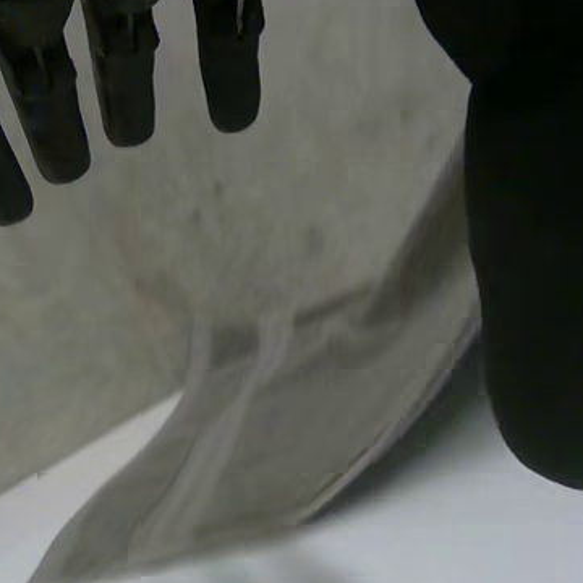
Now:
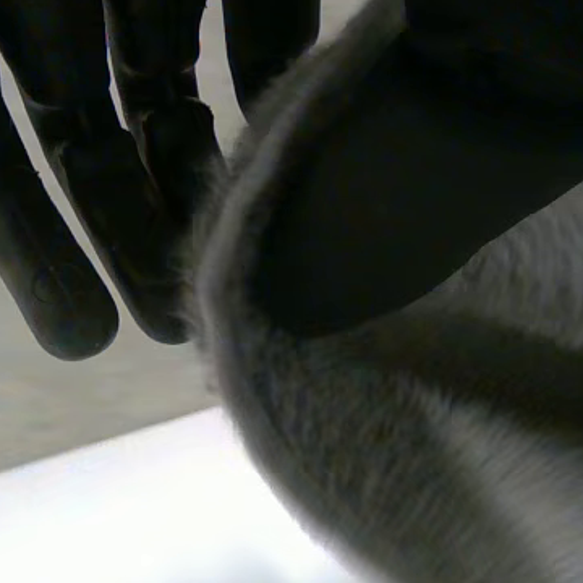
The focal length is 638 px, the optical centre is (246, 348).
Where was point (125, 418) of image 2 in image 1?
out of view
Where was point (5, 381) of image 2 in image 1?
out of view
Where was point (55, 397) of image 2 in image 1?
out of view
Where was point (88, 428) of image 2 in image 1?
out of view
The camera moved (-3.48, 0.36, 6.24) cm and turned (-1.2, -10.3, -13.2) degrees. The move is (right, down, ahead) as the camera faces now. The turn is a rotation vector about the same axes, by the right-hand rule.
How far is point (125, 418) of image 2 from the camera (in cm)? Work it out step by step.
Match in image 1: out of view, so can't triangulate
Depth by eye ≈ 56.7 cm
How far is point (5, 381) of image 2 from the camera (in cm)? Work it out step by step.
Match in image 1: out of view, so can't triangulate
Depth by eye ≈ 54.4 cm
